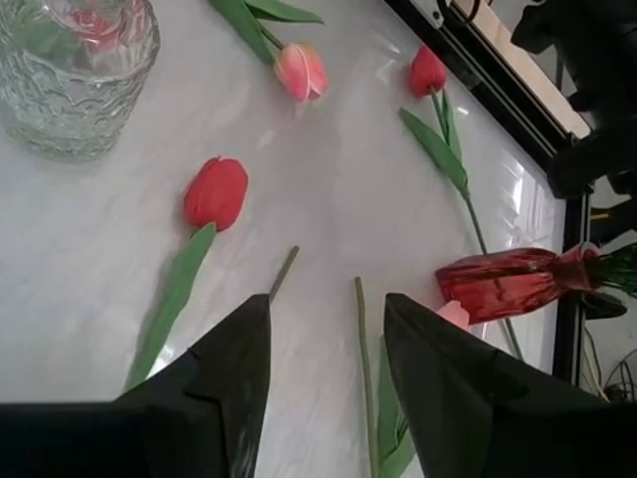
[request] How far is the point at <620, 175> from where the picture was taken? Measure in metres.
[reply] 0.227 metres.
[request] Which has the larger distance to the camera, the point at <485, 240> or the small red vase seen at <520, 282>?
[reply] The point at <485, 240>.
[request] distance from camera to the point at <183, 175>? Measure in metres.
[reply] 0.264 metres.
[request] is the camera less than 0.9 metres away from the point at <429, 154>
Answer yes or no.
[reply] Yes.
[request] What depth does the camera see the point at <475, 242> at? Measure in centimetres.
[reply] 42.8 centimetres.
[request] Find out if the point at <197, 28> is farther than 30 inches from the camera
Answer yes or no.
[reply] No.
